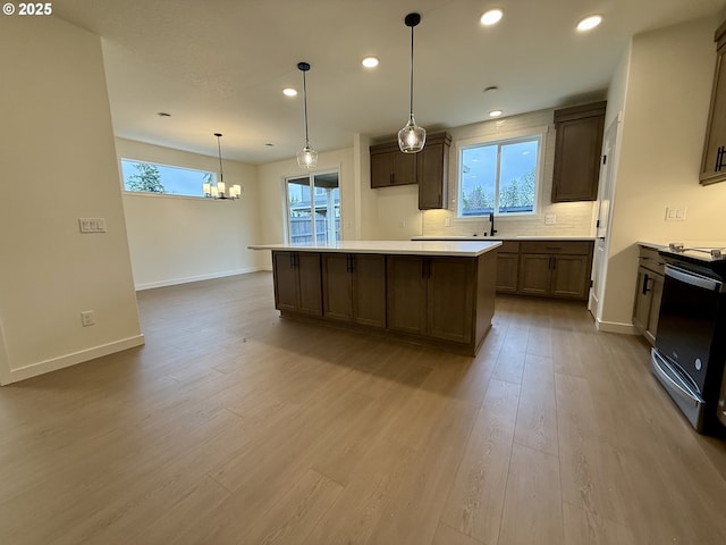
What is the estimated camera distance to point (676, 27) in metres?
2.45

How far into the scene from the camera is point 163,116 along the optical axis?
4.29 m

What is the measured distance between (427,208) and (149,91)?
166 inches

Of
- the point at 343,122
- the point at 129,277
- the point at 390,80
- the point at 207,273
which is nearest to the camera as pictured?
the point at 129,277

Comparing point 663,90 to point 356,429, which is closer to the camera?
point 356,429

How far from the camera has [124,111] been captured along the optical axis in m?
4.08

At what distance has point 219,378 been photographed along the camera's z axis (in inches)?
86.8

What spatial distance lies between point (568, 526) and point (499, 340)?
6.11 feet

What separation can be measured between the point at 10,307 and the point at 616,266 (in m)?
5.26

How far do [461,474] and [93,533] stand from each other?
1.46 m

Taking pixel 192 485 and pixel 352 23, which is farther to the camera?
pixel 352 23

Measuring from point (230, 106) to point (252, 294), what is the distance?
9.42ft

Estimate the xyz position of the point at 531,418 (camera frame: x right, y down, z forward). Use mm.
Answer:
(975, 844, 1684)

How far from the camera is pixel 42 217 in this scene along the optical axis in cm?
230

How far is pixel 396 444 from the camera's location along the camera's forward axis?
4.92 ft

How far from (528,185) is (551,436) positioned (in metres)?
4.14

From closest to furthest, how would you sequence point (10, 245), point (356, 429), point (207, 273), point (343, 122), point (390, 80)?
point (356, 429) < point (10, 245) < point (390, 80) < point (343, 122) < point (207, 273)

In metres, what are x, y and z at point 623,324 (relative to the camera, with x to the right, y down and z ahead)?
(2.62, 0.52, 2.92)

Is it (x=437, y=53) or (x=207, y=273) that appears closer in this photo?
(x=437, y=53)

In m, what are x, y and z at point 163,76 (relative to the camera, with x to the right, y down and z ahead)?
(-2.19, -2.15, 3.20)

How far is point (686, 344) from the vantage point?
68.8 inches

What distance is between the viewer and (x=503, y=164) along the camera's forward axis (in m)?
4.78

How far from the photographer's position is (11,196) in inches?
85.4
